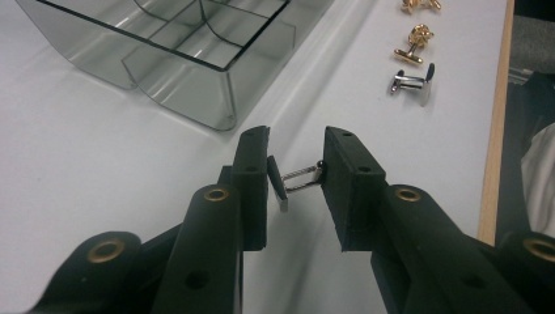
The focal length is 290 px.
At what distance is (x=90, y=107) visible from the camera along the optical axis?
0.495 feet

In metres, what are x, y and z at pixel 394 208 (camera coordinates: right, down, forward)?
(0.028, 0.012, 0.069)

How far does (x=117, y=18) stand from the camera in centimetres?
18.6

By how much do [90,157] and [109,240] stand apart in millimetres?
93

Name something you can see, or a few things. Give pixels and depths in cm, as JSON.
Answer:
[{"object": "silver cufflink", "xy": [296, 179], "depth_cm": 10.5}]

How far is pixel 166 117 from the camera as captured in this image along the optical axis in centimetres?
14.8

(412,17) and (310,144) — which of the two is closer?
(310,144)

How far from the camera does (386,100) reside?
0.508ft

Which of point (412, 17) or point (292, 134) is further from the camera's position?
point (412, 17)

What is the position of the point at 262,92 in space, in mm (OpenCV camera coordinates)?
(-8, -34, 150)

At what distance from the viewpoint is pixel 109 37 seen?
0.119 m

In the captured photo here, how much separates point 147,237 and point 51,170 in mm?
62

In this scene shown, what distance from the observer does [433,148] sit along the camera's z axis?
0.138m

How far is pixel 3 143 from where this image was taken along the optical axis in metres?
0.139

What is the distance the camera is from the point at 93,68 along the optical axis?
0.155 m

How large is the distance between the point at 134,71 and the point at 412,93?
145 millimetres

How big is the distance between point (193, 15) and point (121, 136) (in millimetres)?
83

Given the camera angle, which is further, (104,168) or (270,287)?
(104,168)
